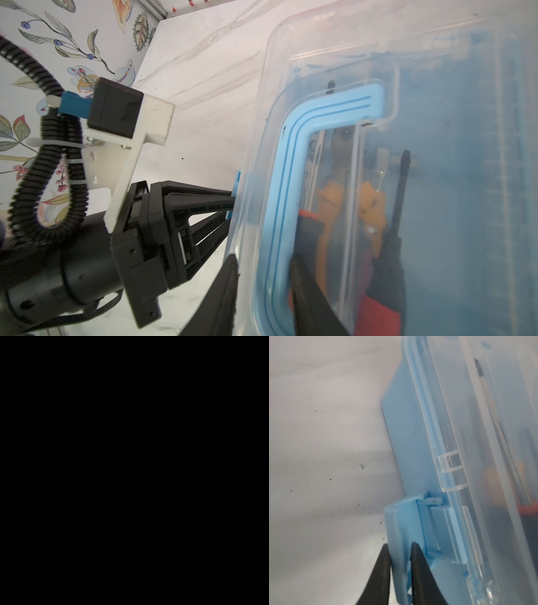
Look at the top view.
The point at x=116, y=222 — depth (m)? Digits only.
0.114
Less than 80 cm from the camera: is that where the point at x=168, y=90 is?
Yes
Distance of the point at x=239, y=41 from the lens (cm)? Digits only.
35.0
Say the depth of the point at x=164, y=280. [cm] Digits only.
12.1
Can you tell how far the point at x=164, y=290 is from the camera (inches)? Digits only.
4.8
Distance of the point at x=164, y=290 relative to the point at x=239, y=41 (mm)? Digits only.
365
